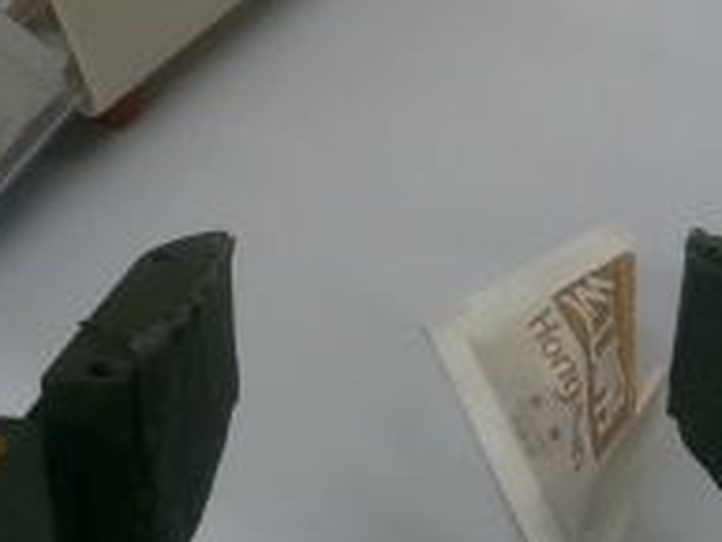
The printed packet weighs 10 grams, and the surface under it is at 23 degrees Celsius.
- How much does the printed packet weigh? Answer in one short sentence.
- The printed packet weighs 10 grams.
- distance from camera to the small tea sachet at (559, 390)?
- 163 mm
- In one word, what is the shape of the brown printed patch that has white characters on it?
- Rectangular
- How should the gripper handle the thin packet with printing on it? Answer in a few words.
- Grip it gently, without tearing
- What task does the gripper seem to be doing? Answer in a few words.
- Picking up a small packet
